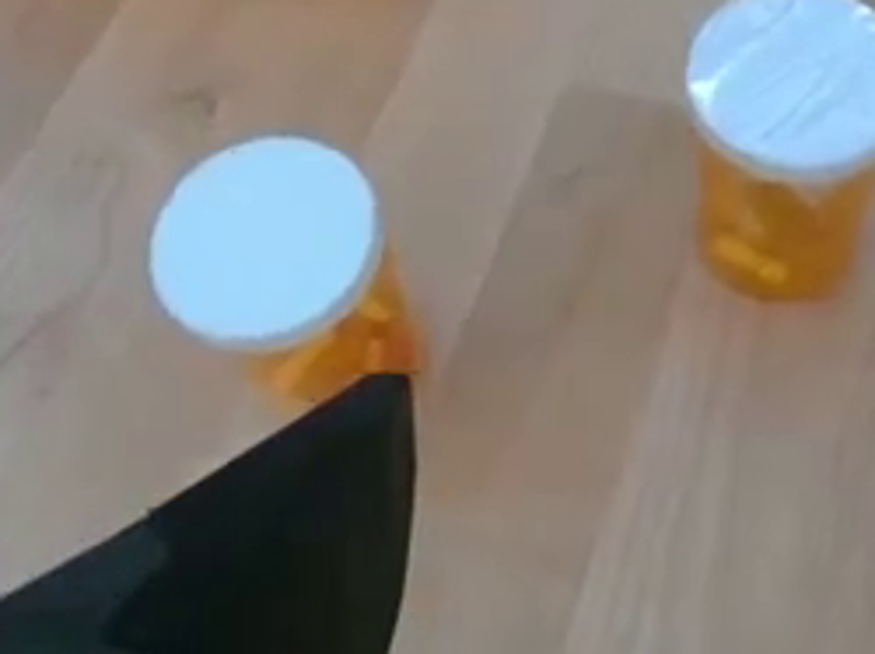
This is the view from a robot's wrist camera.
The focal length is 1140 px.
Operator: Tell me: right or left, which way does the bottle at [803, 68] have to move to be centred across the width of the photo?
Robot: Left
Operator: Does the white cap at [267, 225] have a width smaller than 1 inch? Return a boolean.
Robot: False
Operator: Which 3D move takes the white cap at [267, 225] to the bottle at [803, 68], stated as camera left/right, up/down and forward/back distances? Measure in inches.
Robot: Right: 4.1 inches / up: 1.2 inches / forward: 0.3 inches
